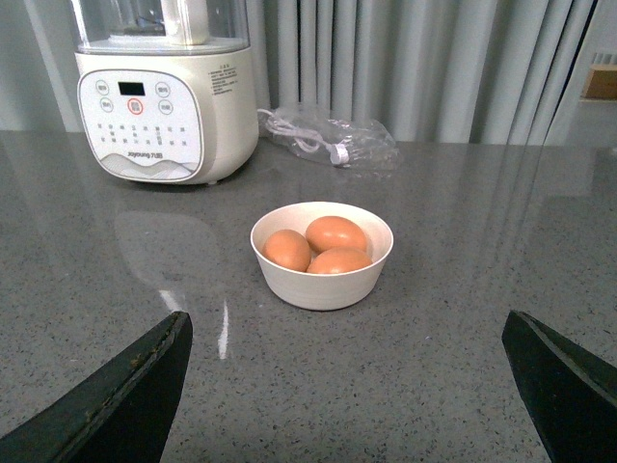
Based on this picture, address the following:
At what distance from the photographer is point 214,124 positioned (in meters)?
0.46

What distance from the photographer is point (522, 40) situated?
611 millimetres

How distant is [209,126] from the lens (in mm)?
455

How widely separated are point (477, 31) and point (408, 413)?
61.7 cm

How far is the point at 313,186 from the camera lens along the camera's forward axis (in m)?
0.52

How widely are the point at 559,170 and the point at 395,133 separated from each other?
10.98 inches

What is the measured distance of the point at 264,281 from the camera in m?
0.34

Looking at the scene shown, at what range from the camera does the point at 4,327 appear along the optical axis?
0.953 feet

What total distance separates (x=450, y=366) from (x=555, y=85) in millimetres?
599

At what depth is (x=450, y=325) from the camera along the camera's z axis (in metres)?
0.30

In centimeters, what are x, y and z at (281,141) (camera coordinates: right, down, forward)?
(-5.0, -16.6, 67.1)

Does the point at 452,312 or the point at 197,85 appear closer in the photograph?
the point at 452,312

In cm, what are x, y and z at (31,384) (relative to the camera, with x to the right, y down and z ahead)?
(-18.1, 9.6, 24.7)

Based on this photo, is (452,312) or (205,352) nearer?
(205,352)

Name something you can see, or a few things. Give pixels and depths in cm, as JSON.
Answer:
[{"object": "top egg", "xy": [336, 232], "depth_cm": 34.1}, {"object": "white bowl", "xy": [323, 288], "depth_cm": 28.4}]

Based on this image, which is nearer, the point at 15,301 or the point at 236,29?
the point at 15,301

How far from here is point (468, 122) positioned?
69.7 centimetres

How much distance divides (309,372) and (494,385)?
12.2 centimetres
